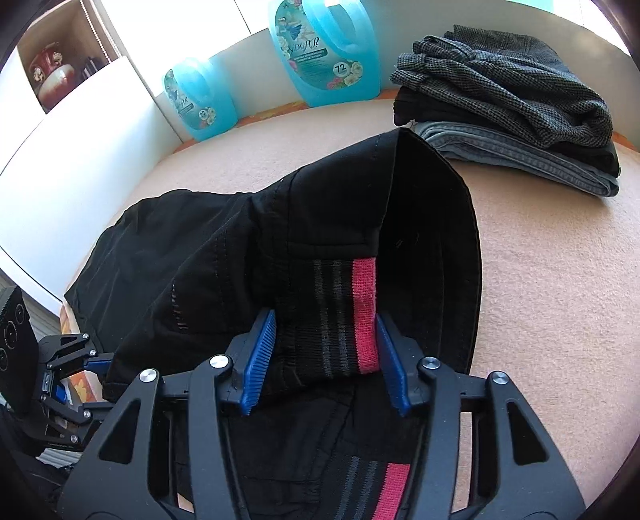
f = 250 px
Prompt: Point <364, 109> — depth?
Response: 315 millimetres

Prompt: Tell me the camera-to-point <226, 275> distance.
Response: 111 millimetres

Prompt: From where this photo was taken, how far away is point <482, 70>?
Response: 131 millimetres

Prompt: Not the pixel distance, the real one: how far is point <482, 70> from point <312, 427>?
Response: 280 millimetres

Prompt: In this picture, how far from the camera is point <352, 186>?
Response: 98 millimetres

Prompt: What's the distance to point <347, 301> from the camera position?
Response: 105 millimetres

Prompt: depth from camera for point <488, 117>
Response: 139 millimetres

